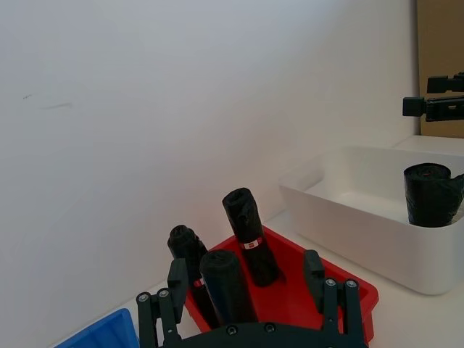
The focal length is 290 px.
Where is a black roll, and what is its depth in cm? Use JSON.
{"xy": [239, 203], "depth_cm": 39.1}
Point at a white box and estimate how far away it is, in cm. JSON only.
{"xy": [357, 199], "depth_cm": 60.0}
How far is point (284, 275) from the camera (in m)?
0.452
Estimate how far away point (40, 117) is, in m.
0.402
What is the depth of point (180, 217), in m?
0.532
